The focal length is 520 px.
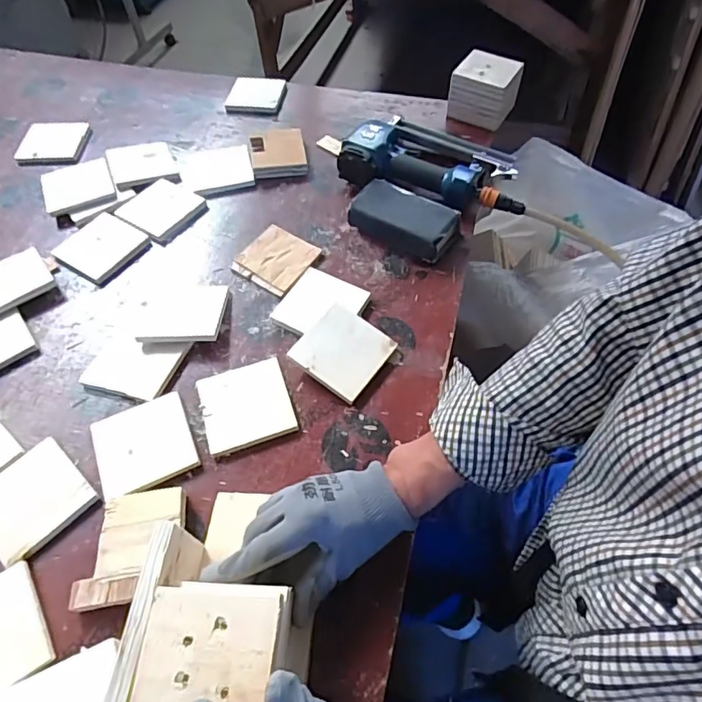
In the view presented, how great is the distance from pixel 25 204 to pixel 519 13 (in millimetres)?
1246

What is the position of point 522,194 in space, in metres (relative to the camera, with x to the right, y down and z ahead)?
(0.307, -0.279, 0.888)

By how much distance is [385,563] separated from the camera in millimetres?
458

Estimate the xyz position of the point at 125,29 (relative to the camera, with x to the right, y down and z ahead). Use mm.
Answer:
(-851, -1228, 1978)

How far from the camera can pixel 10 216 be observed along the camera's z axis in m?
0.73

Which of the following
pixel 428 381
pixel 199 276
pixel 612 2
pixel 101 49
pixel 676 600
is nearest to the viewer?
pixel 676 600

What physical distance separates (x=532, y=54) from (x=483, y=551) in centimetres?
148.8

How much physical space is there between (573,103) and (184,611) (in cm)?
177.7

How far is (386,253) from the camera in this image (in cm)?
67.2

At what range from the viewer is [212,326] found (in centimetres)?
60.7

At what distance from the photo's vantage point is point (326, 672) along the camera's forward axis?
42.6 cm

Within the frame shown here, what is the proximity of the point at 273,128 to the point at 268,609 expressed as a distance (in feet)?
2.29

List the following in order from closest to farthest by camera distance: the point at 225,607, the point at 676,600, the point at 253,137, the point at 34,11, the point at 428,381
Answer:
1. the point at 676,600
2. the point at 225,607
3. the point at 428,381
4. the point at 253,137
5. the point at 34,11

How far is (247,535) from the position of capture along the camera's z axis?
430 mm

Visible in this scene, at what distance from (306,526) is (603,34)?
158.8 cm

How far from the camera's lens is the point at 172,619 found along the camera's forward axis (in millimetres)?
375

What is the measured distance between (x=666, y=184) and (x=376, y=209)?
48.94 inches

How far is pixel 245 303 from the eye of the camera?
25.26 inches

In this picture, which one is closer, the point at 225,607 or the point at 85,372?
the point at 225,607

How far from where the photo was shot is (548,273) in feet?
2.51

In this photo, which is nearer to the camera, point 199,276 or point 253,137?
point 199,276

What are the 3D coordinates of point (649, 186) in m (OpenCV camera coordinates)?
(0.914, -0.500, 1.497)

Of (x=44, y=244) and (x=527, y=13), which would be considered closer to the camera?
(x=44, y=244)
